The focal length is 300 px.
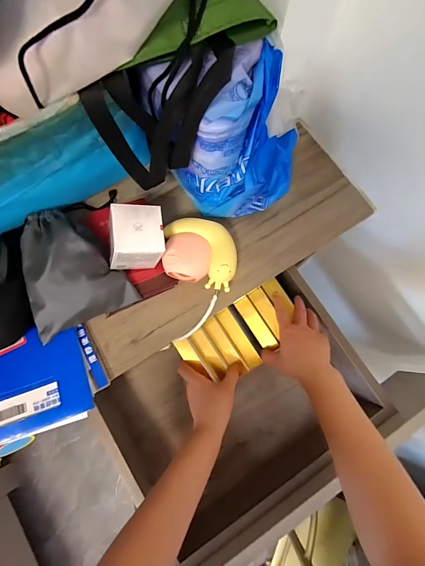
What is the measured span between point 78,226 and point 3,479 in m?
0.996

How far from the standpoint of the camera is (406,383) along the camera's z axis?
62.6 centimetres

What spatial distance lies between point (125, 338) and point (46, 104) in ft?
0.999

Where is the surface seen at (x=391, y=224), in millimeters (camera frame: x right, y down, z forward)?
(301, -99, 511)

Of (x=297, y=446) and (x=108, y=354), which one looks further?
(x=297, y=446)

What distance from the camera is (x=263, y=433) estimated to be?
575 mm

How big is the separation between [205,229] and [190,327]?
14.9cm

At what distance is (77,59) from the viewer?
29.2 centimetres

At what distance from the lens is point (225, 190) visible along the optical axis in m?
0.445

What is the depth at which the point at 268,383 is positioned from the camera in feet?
1.973

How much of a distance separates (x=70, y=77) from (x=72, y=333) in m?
0.317

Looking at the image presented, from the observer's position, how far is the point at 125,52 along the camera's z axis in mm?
294

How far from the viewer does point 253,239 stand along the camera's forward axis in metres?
0.492

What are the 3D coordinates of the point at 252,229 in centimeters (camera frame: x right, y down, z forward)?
(6.6, -8.8, 50.0)

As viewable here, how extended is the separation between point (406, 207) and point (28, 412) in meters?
0.627

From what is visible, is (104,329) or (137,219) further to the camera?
(104,329)

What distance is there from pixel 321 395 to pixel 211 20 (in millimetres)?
439

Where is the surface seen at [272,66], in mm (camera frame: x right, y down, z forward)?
(71, -258, 363)

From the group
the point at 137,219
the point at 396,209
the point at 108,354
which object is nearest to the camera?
the point at 137,219

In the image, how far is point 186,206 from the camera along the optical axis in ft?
1.617

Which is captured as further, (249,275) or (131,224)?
(249,275)

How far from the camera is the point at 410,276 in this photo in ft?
1.768

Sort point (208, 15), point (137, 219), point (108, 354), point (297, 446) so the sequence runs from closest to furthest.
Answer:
point (208, 15) → point (137, 219) → point (108, 354) → point (297, 446)
